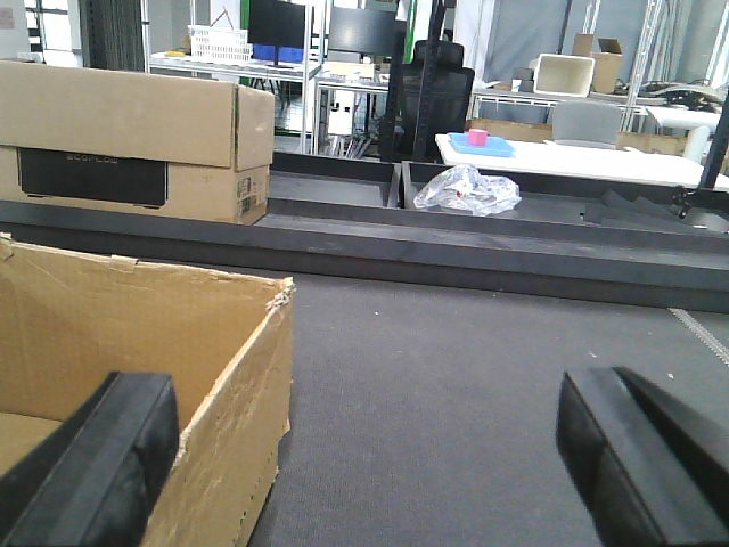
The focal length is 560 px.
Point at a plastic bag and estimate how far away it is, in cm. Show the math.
Position in the image: (467, 189)
Endpoints: (425, 184), (520, 195)
Apparent size = sqrt((520 - 425)^2 + (195 - 184)^2) = 96 px
True size: about 27.9 cm
Depth = focal length * true size / apparent size = 560 * 27.9 / 96 = 162.8 cm
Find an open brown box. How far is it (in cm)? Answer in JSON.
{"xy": [138, 331], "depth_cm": 50.4}
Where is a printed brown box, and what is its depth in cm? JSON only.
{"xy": [127, 137], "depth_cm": 89.4}
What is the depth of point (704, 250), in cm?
115.8
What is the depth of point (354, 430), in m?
0.593
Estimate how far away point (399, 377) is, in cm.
68.9
